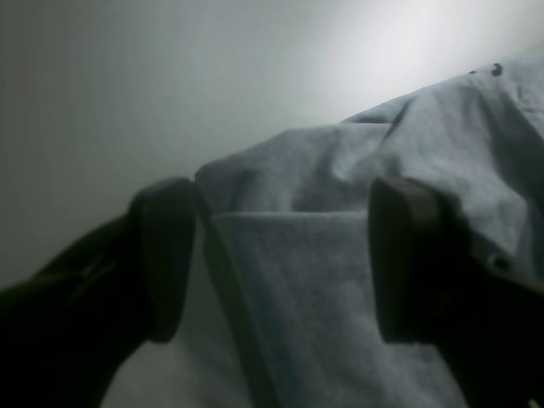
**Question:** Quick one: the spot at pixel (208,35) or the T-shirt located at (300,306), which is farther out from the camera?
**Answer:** The spot at pixel (208,35)

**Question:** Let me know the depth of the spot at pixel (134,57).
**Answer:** 0.225 metres

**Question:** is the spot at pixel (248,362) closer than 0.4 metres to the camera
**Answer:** Yes

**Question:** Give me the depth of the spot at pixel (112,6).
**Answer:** 0.230 metres

